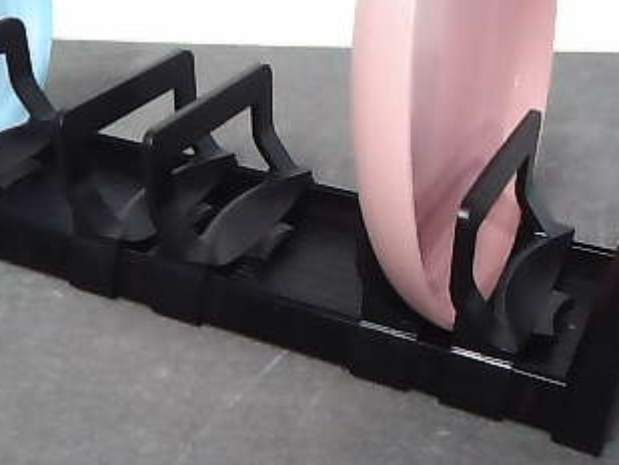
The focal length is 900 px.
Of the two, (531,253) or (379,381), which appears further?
(531,253)

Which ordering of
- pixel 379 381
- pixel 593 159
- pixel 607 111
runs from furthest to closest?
1. pixel 607 111
2. pixel 593 159
3. pixel 379 381

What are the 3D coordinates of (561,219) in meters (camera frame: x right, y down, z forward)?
(0.128, -0.006, 0.474)

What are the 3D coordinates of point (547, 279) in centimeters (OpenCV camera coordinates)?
(9.9, 2.0, 38.7)

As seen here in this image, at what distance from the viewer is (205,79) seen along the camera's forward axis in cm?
64.2

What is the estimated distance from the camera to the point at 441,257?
1.101 ft

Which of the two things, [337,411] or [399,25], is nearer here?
[399,25]

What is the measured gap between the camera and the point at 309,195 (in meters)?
0.45

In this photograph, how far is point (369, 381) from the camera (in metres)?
0.35

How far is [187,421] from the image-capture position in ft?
1.05

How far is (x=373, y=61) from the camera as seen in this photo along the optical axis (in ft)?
0.89

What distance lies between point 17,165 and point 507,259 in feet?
0.82

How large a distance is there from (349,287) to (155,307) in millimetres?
86

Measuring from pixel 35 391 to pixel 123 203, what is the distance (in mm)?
149

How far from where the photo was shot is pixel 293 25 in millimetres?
712

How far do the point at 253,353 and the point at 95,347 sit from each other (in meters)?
0.06

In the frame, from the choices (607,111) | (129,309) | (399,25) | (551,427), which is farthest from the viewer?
(607,111)

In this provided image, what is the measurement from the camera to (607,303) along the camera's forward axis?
298mm

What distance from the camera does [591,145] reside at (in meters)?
0.56

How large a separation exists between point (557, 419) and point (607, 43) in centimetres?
47.0

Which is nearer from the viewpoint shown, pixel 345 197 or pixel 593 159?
pixel 345 197

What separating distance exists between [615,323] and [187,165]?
0.745 ft

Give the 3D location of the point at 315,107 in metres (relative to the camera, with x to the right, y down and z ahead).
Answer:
(0.003, -0.081, 0.601)
